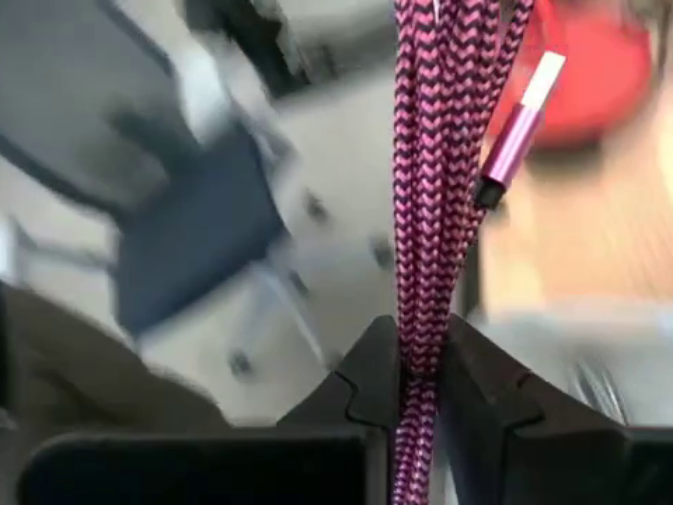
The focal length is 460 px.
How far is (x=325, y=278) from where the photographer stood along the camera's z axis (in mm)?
1514

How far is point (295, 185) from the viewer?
5.921 ft

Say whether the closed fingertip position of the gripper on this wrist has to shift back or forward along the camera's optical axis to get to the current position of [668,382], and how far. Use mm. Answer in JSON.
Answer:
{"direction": "forward", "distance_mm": 150}

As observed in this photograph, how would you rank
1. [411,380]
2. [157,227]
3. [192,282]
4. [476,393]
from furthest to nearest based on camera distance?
[157,227], [192,282], [411,380], [476,393]

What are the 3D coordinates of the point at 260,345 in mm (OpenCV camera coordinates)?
(-249, 308, 1523)

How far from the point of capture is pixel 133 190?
1213 millimetres

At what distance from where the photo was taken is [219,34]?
0.525m

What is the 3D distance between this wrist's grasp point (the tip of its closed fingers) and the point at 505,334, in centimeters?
17.8

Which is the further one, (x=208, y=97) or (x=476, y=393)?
(x=208, y=97)

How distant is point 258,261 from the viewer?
105.5cm

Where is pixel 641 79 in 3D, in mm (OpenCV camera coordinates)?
(237, -135, 337)

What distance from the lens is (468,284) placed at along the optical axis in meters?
0.366

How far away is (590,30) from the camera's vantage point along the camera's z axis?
374 millimetres

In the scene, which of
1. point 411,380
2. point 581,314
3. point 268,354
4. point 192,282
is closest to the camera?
point 411,380

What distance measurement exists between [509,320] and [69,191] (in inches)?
46.01

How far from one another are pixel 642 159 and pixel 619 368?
0.167m

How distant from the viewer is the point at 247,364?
1.519 m

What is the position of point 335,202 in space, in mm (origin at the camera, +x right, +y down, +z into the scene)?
(0, -178, 1643)

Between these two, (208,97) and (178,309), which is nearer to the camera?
(208,97)

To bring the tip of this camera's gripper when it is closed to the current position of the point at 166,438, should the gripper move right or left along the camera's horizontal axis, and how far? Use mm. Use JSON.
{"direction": "left", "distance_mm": 31}

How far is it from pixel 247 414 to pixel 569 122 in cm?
131.8

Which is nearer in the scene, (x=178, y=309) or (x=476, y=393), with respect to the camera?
(x=476, y=393)

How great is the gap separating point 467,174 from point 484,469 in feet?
0.156

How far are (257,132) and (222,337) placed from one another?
2.550 ft

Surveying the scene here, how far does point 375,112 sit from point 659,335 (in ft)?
5.369

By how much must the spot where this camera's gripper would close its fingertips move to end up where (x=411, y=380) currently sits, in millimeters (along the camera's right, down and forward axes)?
(-3, 6, -18)

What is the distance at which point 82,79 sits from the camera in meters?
1.029
